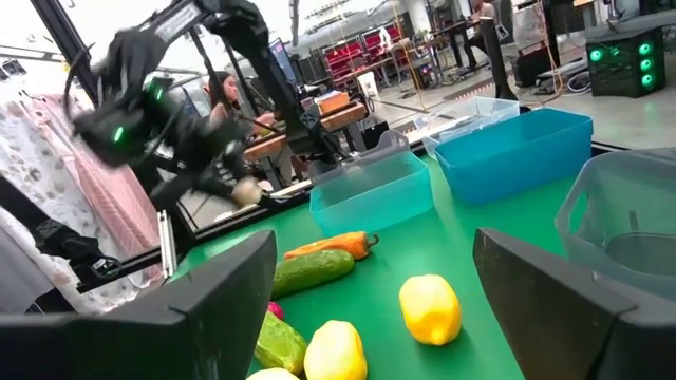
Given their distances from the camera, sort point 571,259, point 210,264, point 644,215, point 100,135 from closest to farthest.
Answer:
1. point 210,264
2. point 571,259
3. point 644,215
4. point 100,135

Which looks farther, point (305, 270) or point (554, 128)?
point (554, 128)

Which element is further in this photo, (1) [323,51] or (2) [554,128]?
(1) [323,51]

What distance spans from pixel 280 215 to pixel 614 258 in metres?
0.67

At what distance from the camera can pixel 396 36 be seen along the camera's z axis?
447.0cm

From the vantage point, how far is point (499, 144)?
0.64 m

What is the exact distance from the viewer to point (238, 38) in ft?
2.11

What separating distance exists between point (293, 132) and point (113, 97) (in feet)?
1.17

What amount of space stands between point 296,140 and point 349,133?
7.218 ft

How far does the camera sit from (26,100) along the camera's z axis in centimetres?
305.6

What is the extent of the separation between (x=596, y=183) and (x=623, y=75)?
12.714 feet

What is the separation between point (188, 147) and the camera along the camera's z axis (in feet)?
1.50

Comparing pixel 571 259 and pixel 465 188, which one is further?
pixel 465 188

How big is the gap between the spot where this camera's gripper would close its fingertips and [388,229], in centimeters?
46.6

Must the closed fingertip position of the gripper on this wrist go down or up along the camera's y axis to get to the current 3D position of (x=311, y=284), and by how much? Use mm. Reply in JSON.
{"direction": "down", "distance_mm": 106}

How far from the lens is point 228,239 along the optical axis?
2.807 feet

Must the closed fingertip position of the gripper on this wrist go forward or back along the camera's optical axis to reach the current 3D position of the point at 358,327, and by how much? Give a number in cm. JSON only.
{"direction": "forward", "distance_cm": 27.3}

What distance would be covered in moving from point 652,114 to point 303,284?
326.1 centimetres

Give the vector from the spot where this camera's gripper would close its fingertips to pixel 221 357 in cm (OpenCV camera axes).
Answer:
(-3.5, 1.7, -3.6)

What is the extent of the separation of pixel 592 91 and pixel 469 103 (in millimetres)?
3649

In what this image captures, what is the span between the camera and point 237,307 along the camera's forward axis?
8.0cm

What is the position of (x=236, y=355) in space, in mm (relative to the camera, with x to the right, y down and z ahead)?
(-24, 38, 80)

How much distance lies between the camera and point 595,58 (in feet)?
11.18

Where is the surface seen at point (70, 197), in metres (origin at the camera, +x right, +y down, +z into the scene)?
(-2.430, 0.058, 3.119)

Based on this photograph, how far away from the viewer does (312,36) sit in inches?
173.40

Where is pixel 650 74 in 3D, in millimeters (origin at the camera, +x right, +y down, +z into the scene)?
(2770, -1040, 3054)

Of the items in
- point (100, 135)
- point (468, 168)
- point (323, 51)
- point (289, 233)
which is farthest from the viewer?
point (323, 51)
